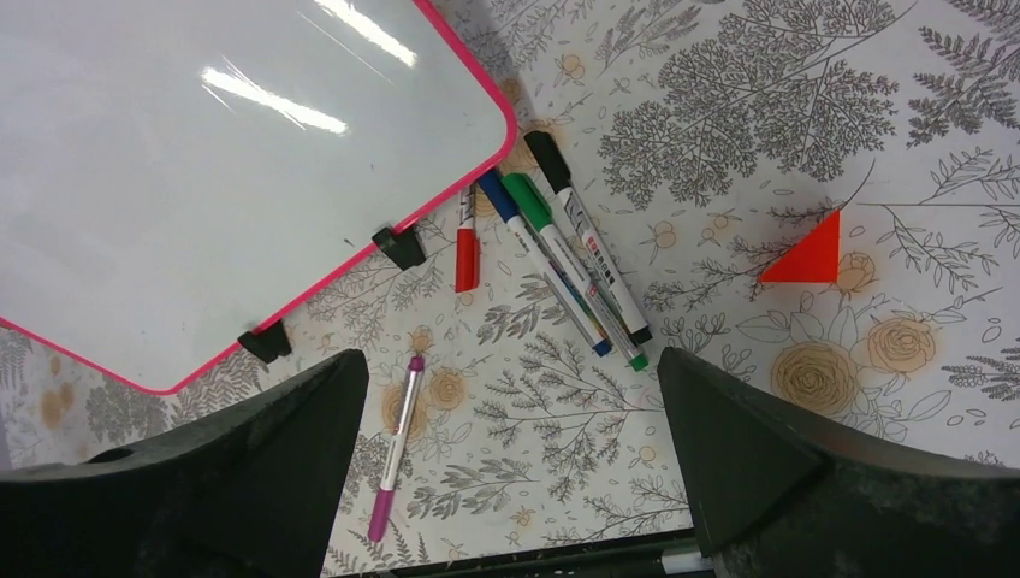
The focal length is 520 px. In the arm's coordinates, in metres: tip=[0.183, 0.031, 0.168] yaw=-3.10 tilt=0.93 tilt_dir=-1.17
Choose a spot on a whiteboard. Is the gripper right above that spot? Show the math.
Whiteboard: at (231, 131)
Going straight down, the gripper lands at: (636, 319)
Error right in the picture: about -0.208 m
Error up in the picture: about 0.109 m
Picture right, in the arm's axes = (cos(yaw), sin(yaw)) = (cos(-3.10), sin(-3.10)) = (-0.999, -0.042)
Picture up, in the arm's axes = (-sin(yaw), cos(yaw)) = (0.042, -0.999)
Move = error right * picture right + error up * picture up = -0.208 * (-0.999, -0.042) + 0.109 * (0.042, -0.999) = (0.212, -0.100) m
Goal = tip + move = (0.183, 0.031) + (0.212, -0.100) = (0.395, -0.069) m
Length of the move = sqrt(0.212^2 + (-0.100)^2) = 0.234 m
Lined up (within 0.02 m)? 0.234 >= 0.02, so no
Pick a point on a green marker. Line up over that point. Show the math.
Green marker: at (519, 183)
Going straight down, the gripper lands at: (636, 319)
Error right in the picture: about -0.071 m
Error up in the picture: about 0.082 m
Picture right, in the arm's axes = (cos(yaw), sin(yaw)) = (cos(-3.10), sin(-3.10)) = (-0.999, -0.042)
Picture up, in the arm's axes = (-sin(yaw), cos(yaw)) = (0.042, -0.999)
Move = error right * picture right + error up * picture up = -0.071 * (-0.999, -0.042) + 0.082 * (0.042, -0.999) = (0.074, -0.079) m
Goal = tip + move = (0.183, 0.031) + (0.074, -0.079) = (0.257, -0.048) m
Length of the move = sqrt(0.074^2 + (-0.079)^2) = 0.108 m
Lined up before the move (within 0.02 m)? 0.108 >= 0.02, so no
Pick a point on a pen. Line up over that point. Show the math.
Pen: at (540, 141)
Going straight down, the gripper lands at: (636, 319)
Error right in the picture: about -0.057 m
Error up in the picture: about 0.105 m
Picture right, in the arm's axes = (cos(yaw), sin(yaw)) = (cos(-3.10), sin(-3.10)) = (-0.999, -0.042)
Picture up, in the arm's axes = (-sin(yaw), cos(yaw)) = (0.042, -0.999)
Move = error right * picture right + error up * picture up = -0.057 * (-0.999, -0.042) + 0.105 * (0.042, -0.999) = (0.061, -0.103) m
Goal = tip + move = (0.183, 0.031) + (0.061, -0.103) = (0.244, -0.072) m
Length of the move = sqrt(0.061^2 + (-0.103)^2) = 0.120 m
Lined up before the move (within 0.02 m)? 0.120 >= 0.02, so no
